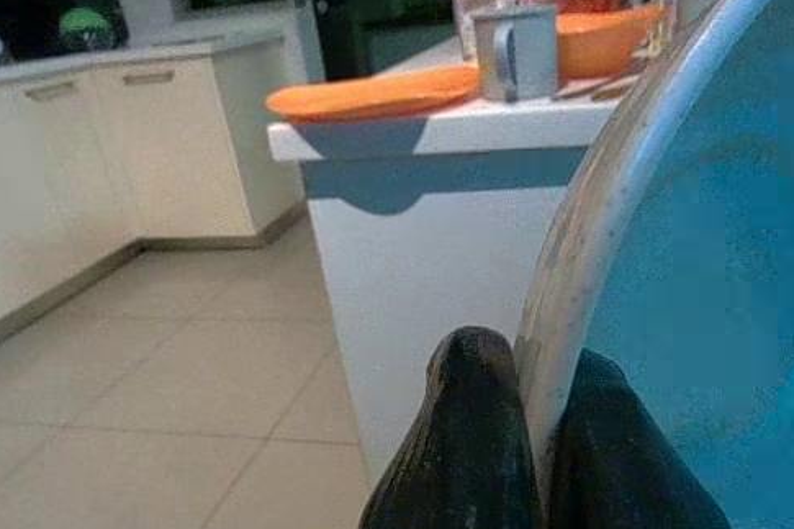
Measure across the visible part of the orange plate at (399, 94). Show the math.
Actual size ≈ 19.7 cm
Opposite edges: (271, 111), (479, 84)
Apparent size = √((479 − 271)² + (111 − 84)²) = 210 px
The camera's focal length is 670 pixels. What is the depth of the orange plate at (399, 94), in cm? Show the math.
Distance from the camera = focal length × actual size / apparent size = 670 × 19.7 / 210 = 62.9 cm
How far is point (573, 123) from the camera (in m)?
0.572
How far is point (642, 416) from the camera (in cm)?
7.1
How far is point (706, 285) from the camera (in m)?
0.128
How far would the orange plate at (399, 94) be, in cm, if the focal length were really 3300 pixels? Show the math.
Distance from the camera = focal length × actual size / apparent size = 3300 × 19.7 / 210 = 309.6 cm
